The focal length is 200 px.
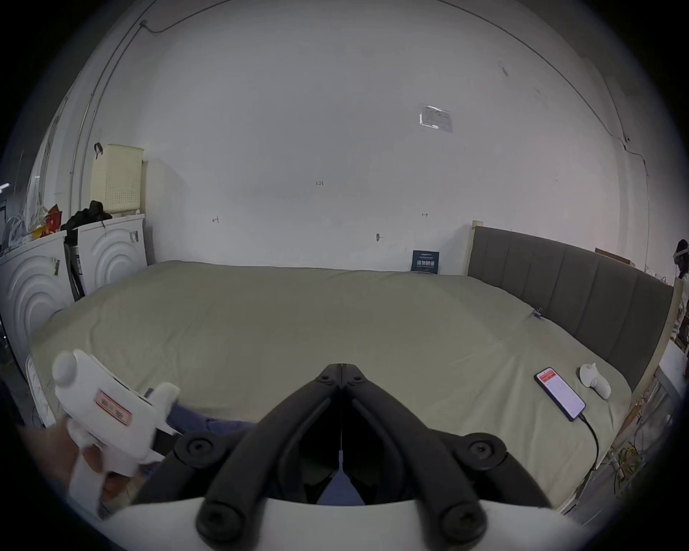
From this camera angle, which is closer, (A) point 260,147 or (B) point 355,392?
(B) point 355,392

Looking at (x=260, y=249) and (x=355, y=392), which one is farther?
(x=260, y=249)

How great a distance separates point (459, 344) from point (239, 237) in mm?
1183

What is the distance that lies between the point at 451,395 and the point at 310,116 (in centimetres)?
132.9

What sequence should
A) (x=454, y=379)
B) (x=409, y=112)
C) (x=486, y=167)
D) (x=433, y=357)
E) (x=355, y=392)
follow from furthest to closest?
(x=486, y=167) → (x=409, y=112) → (x=433, y=357) → (x=454, y=379) → (x=355, y=392)

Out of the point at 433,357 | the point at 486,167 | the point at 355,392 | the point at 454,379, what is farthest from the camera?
the point at 486,167

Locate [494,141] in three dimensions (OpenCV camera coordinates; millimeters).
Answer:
(1023, -917, 940)

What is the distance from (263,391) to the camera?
29.7cm

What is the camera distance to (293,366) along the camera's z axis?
1.212 ft

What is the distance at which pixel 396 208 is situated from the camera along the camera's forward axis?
107.9 centimetres

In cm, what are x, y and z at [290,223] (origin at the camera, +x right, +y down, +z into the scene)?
(-29.7, -29.1, 108.1)

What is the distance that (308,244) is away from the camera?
1.118 m

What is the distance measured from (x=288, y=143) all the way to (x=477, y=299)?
1207 mm

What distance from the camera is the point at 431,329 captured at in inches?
20.51

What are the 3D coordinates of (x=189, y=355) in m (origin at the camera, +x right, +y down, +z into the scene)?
(-0.336, 0.173, 0.338)

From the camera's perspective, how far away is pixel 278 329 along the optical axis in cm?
48.8

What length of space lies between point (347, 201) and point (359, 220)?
119 mm

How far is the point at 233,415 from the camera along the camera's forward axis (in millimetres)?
236

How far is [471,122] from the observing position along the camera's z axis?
90.9 centimetres

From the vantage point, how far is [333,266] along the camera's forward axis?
1.159m

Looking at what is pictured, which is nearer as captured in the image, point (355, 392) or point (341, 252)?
point (355, 392)

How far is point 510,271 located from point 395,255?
2.089 ft

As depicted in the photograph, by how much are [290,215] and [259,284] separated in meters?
0.456
